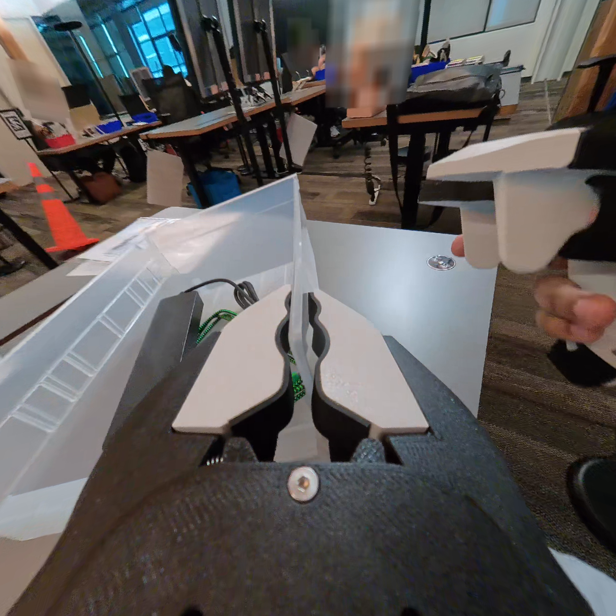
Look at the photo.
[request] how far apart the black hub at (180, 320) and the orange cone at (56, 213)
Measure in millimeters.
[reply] 2987 millimeters
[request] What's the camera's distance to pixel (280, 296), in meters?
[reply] 0.116 meters
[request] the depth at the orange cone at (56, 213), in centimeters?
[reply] 225.9 centimeters
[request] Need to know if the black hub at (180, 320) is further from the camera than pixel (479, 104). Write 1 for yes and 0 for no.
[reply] 0
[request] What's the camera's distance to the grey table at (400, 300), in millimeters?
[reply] 309 millimeters
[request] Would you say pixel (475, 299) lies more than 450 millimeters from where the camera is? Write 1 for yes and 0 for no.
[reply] 0
